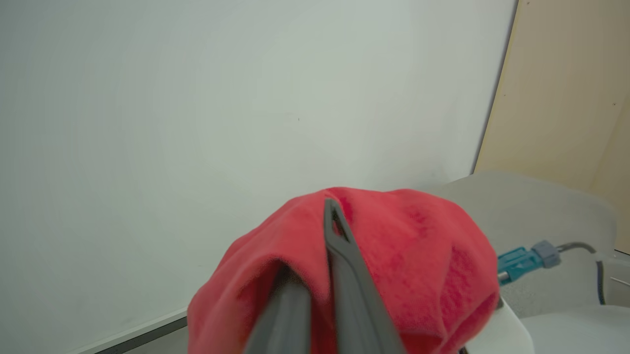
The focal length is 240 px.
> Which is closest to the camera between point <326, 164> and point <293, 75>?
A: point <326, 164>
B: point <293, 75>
B
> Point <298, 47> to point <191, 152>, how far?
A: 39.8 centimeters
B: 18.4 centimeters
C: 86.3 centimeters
A
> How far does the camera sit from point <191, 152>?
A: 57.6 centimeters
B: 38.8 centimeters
A
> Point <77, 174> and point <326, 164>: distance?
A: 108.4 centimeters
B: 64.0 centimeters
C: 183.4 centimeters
B
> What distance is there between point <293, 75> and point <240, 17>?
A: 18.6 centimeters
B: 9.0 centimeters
A
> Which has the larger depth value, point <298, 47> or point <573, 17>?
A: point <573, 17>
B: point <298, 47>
A
